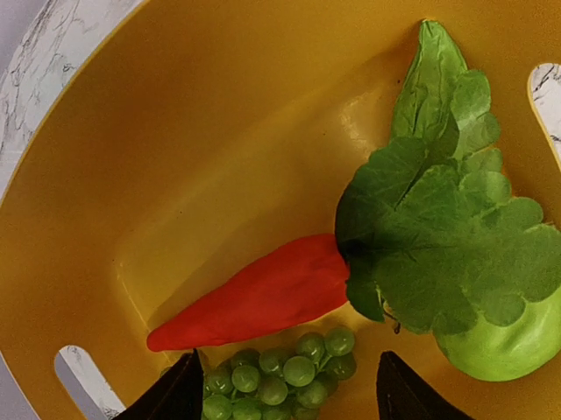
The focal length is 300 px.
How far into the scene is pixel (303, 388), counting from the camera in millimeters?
156 mm
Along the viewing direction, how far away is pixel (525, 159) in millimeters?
100 mm
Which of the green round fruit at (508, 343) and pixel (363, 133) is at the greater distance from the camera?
pixel (363, 133)
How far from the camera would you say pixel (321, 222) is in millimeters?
168 mm
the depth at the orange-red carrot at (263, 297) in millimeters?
139 mm
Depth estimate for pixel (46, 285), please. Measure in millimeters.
144 mm
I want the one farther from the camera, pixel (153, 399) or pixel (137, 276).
pixel (137, 276)
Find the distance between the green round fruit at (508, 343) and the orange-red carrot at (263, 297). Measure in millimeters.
111 mm
